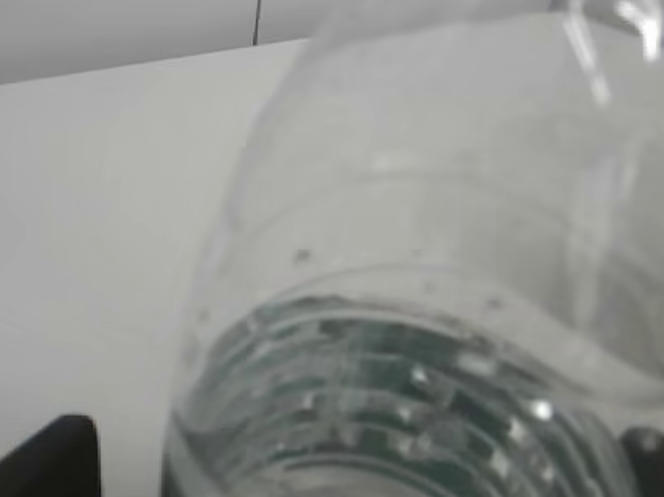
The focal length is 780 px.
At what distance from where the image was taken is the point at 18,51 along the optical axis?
0.385m

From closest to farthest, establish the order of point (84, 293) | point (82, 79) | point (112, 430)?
point (112, 430) < point (84, 293) < point (82, 79)

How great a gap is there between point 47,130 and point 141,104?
5.3cm

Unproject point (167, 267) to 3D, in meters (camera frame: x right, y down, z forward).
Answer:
(-0.056, 0.006, 0.267)

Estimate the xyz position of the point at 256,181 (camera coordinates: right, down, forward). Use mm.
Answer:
(-31, -28, 325)

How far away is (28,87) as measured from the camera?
36.8cm

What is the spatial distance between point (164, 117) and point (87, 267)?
0.418 feet

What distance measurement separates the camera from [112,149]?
0.332 m

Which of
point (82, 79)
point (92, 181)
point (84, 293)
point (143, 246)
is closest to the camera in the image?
point (84, 293)

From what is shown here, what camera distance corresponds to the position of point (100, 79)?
39.2 cm

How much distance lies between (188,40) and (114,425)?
0.306 meters

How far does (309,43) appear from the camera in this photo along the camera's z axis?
0.474 m

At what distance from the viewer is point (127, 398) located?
0.700ft

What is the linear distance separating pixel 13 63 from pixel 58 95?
39 mm

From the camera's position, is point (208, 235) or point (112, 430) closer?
point (112, 430)

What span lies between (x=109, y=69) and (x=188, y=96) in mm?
45

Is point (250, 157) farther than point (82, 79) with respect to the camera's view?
No

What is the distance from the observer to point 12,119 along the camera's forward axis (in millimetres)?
338

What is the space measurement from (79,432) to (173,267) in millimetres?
161

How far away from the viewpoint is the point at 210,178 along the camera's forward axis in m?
0.325

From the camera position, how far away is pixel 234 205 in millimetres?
306

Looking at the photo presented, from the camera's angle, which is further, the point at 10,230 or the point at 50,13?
the point at 50,13

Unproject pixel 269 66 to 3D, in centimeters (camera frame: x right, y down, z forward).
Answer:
(-3.6, -10.4, 45.1)
